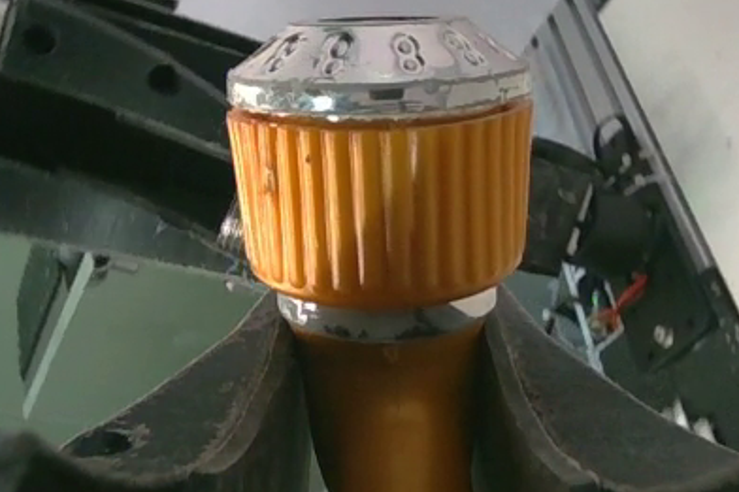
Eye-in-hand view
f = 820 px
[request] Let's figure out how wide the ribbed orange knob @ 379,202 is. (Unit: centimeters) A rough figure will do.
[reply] 2 centimetres.
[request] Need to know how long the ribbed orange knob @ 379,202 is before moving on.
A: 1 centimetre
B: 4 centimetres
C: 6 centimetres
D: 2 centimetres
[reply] B
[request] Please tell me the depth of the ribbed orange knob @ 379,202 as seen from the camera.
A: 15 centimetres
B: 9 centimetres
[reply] B
